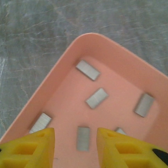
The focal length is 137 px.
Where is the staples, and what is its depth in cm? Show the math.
Position in the image: (96, 98)
Edge pixels: (88, 105), (105, 91)
Apparent size = √((105 − 88)² + (105 − 91)²) = 22 px
Actual size ≈ 2.4 cm
Distance = focal length × actual size ÷ apparent size = 137 × 2.4 ÷ 22 = 14.9 cm
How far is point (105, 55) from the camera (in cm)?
14.9
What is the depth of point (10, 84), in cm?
16.1
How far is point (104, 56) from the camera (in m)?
0.152
